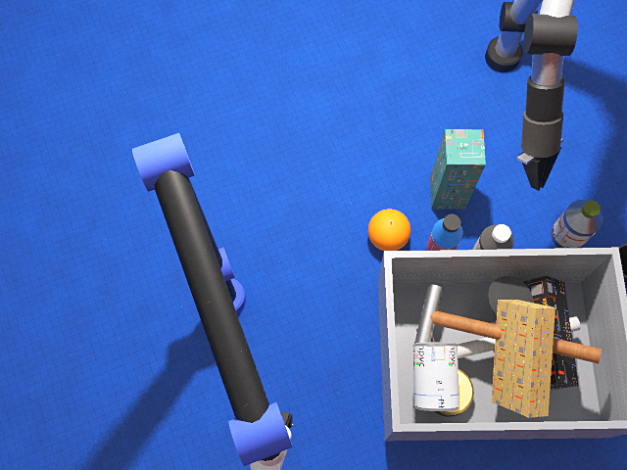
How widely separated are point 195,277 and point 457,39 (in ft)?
3.262

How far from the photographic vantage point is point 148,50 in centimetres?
160.9

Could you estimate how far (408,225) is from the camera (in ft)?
4.557

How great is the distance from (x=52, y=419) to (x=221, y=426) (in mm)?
310

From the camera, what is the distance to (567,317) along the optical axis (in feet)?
4.277

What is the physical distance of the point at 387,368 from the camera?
48.37 inches

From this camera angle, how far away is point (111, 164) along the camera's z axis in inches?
59.55

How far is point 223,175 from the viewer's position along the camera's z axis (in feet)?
4.920

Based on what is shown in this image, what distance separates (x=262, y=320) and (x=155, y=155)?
23.23 inches

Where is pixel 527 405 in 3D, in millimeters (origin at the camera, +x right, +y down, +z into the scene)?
(345, 275, 1180)

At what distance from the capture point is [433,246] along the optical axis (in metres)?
1.356

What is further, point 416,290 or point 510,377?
point 416,290

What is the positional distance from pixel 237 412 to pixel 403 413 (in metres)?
0.553

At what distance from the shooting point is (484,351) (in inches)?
51.32

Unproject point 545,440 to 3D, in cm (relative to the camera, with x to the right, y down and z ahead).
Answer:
(41.3, 36.6, 130.7)

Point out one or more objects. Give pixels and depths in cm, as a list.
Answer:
- hammer [485,328]: 125.5 cm
- box [523,357]: 119.2 cm

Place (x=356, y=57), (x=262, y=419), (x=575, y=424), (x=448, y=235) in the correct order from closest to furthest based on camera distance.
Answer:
(x=262, y=419) → (x=575, y=424) → (x=448, y=235) → (x=356, y=57)
